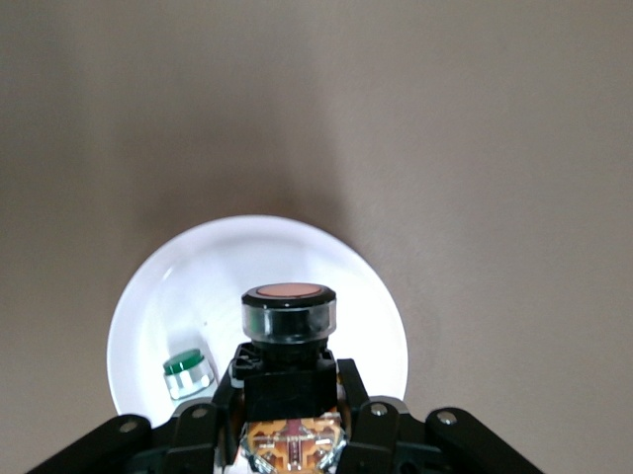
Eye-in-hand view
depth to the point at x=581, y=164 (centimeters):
24.3
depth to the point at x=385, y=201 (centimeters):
24.5
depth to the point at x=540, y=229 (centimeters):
24.7
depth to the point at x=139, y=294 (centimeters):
23.6
